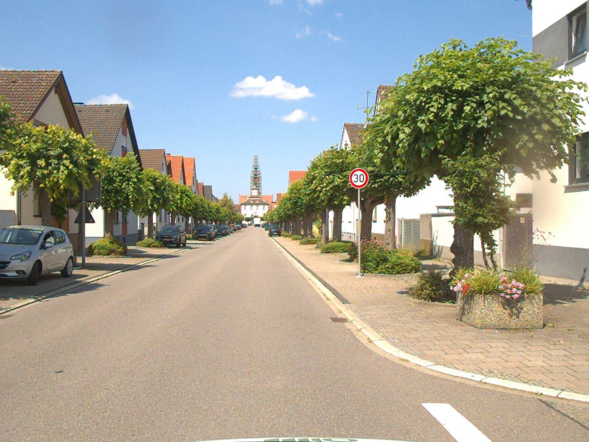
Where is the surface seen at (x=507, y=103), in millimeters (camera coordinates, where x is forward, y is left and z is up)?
(10225, -3635, 1907)

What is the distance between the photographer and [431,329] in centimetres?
943

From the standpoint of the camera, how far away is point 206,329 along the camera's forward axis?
9.17 m

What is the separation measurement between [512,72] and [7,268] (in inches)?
491

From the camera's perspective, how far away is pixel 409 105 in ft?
34.8

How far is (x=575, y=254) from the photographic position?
1430 centimetres

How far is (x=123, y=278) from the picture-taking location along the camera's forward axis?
64.5ft

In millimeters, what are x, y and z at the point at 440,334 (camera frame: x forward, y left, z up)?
(8925, -2178, -1609)

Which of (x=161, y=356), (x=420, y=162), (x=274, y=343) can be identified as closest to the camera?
(x=161, y=356)

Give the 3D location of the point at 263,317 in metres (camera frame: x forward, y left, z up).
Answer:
(10.67, 0.57, -1.65)

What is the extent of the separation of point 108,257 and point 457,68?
2219 centimetres

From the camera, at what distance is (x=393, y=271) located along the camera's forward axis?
61.0 feet

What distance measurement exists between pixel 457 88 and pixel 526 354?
14.2ft

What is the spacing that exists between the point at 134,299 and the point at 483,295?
7.86 metres

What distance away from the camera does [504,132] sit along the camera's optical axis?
399 inches

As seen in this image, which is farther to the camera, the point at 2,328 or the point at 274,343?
the point at 2,328

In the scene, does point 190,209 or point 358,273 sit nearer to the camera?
point 358,273

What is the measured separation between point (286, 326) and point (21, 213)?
20.3 meters

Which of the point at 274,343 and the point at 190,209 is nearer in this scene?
the point at 274,343

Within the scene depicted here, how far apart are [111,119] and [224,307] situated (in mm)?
36291

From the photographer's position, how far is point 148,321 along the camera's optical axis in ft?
33.1

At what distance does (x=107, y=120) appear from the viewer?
44.7m

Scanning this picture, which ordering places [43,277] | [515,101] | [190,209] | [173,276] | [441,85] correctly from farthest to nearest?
1. [190,209]
2. [173,276]
3. [43,277]
4. [441,85]
5. [515,101]
